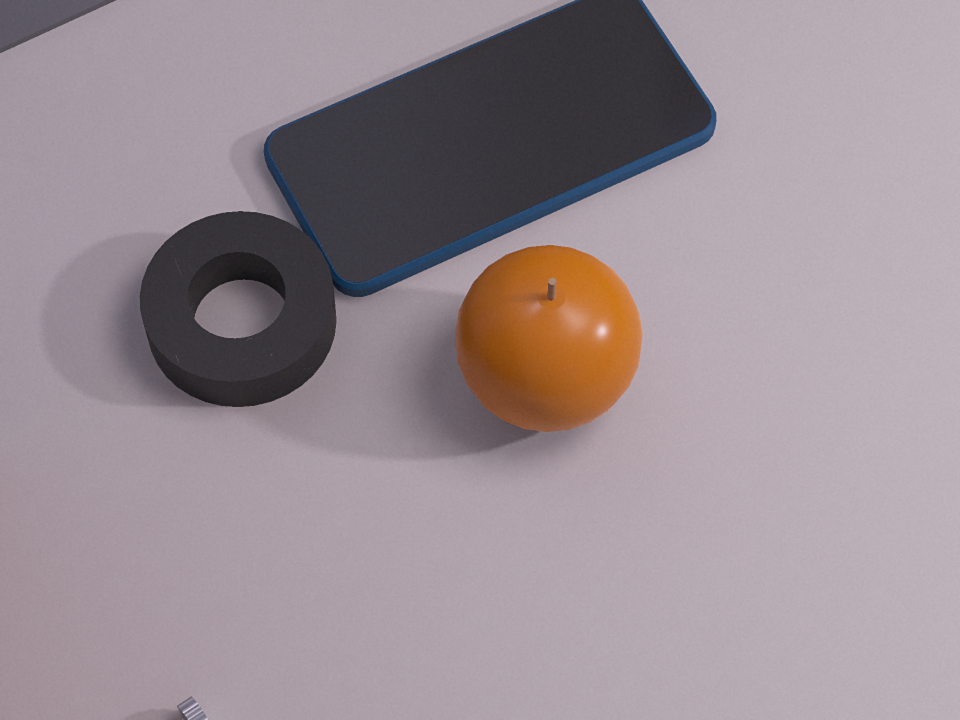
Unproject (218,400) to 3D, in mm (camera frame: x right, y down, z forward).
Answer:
(-85, 13, 725)

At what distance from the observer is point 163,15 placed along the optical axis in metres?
0.798

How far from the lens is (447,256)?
749mm

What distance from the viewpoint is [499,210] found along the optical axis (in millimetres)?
752

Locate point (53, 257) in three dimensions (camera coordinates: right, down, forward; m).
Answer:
(-0.144, -0.035, 0.753)

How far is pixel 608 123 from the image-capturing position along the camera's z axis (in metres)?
0.768

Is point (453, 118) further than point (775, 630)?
Yes

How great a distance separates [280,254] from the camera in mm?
732

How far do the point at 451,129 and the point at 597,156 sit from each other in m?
0.051

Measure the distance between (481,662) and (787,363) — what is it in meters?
0.145

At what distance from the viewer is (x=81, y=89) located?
784 mm

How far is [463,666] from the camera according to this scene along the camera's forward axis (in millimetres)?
689

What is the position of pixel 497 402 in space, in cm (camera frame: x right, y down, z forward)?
(0.5, 1.3, 69.4)

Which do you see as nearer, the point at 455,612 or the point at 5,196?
the point at 455,612

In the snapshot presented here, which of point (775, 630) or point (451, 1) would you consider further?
point (451, 1)

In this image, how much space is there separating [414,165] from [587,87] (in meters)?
0.068

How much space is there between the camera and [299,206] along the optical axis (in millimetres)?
753

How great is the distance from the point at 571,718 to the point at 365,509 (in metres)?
0.095

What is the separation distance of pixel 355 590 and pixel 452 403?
2.83 inches

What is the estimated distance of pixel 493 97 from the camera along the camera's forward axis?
0.773 meters

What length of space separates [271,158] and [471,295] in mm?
105
